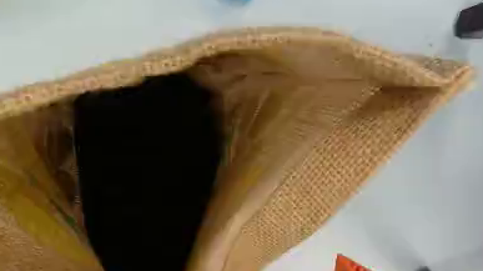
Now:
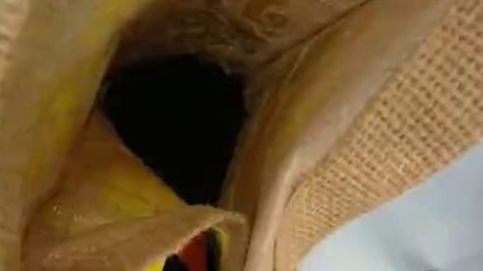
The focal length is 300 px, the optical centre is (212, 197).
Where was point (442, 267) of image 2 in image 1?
[434, 264]
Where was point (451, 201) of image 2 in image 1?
[441, 200]
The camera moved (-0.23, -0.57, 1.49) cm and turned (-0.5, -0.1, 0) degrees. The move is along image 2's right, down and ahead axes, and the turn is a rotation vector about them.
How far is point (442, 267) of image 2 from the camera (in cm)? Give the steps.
Match in image 1: (434, 264)
Lens distortion: small
With the camera's turn undone = (434, 264) rotated by (0.5, 0.1, 0) degrees = (434, 261)
Disparity in x = 434 − 442 = -8 px, too small to triangulate
Estimated depth ≈ 47.2 cm
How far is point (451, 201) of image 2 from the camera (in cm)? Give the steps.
Match in image 1: (441, 200)
Lens distortion: small
With the camera's turn undone = (441, 200) rotated by (0.5, 0.1, 0) degrees = (442, 197)
Disparity in x = 442 − 451 = -9 px, too small to triangulate
Estimated depth ≈ 44.9 cm
